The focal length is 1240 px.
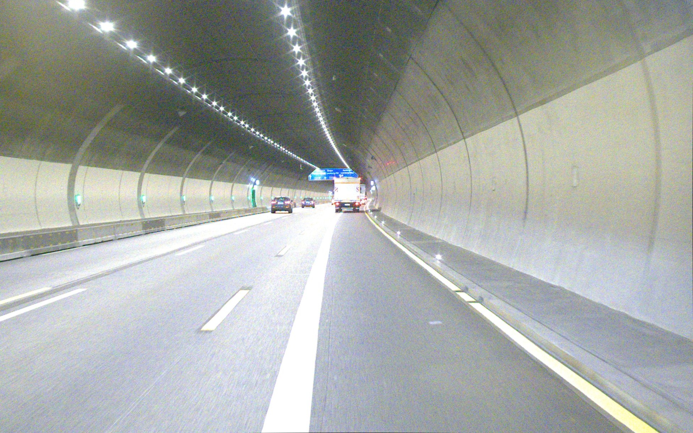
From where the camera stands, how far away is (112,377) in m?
10.4

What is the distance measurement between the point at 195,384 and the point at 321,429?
2.06 metres

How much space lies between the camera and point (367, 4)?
32817 millimetres

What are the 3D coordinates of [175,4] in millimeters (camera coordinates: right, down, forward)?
(-5814, -7135, 42758)

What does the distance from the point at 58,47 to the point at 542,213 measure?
2398 cm

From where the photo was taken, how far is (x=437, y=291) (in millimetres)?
19681

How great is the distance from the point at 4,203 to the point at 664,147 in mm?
36767

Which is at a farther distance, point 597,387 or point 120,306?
point 120,306

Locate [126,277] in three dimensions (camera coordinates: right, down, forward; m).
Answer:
(-4.04, 1.20, 22.89)

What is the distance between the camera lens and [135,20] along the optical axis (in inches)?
1725

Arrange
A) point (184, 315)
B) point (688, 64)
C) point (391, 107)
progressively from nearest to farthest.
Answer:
point (688, 64) → point (184, 315) → point (391, 107)

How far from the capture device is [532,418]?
854cm

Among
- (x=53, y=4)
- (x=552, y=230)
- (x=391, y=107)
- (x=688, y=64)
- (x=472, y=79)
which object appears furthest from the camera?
(x=391, y=107)

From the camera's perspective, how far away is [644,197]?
50.6ft

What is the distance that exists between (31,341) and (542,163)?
13.1m

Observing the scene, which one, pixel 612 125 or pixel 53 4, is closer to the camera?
pixel 612 125

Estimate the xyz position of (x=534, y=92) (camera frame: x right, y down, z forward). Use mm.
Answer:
(3462, -2173, 22538)

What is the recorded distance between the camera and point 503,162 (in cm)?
2912

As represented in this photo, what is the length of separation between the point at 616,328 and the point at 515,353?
183 centimetres

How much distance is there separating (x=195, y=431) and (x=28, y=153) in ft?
142

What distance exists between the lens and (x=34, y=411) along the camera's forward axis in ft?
28.7

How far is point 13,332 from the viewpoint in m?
13.6

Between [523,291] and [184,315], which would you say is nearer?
[184,315]
